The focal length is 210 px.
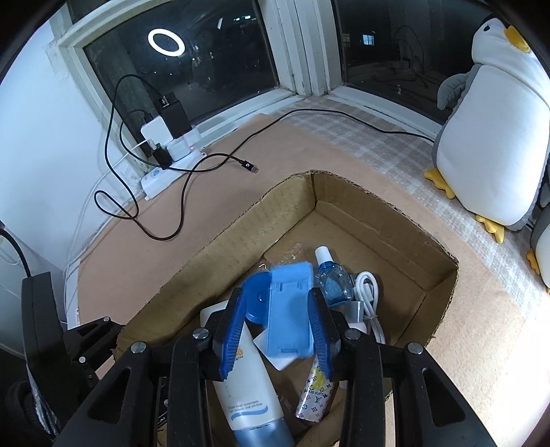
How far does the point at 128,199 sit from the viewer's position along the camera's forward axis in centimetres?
33.8

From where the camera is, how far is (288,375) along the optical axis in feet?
0.506

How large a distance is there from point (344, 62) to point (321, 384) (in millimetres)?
573

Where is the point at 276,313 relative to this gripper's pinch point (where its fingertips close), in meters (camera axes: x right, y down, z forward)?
(0.000, 0.022, 0.033)

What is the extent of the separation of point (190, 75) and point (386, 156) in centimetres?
39.8

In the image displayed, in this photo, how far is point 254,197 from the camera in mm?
276

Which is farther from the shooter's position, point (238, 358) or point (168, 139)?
point (168, 139)

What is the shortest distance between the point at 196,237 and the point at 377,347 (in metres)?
0.247

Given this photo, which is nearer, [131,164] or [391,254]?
[391,254]

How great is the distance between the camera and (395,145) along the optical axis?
0.284 metres

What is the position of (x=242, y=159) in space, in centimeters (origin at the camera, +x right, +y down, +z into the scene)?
(-5.4, -13.1, 32.9)

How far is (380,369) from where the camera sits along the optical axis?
2.10 inches

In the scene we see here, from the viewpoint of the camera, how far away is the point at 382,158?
27.3 centimetres

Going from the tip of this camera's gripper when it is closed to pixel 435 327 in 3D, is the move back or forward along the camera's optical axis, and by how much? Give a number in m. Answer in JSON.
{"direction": "back", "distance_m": 0.031}

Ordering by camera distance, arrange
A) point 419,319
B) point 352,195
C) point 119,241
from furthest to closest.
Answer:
point 119,241 > point 352,195 > point 419,319

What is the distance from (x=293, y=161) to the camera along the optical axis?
30.0 centimetres

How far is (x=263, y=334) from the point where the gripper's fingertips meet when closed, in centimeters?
5.1

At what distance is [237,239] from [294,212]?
0.222ft

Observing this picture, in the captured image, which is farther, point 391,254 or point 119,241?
point 119,241

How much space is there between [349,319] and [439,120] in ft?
1.281

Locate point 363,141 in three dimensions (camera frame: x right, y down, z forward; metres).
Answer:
(0.144, -0.159, 0.301)

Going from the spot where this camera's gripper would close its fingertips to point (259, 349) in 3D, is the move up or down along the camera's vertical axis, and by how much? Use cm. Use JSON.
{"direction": "down", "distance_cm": 5.1}

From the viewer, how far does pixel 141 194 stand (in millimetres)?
337

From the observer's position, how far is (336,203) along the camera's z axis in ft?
0.679

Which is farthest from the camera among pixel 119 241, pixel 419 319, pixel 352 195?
pixel 119 241

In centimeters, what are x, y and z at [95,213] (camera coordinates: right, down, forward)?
(-35.7, -5.2, 30.6)

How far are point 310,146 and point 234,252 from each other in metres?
0.218
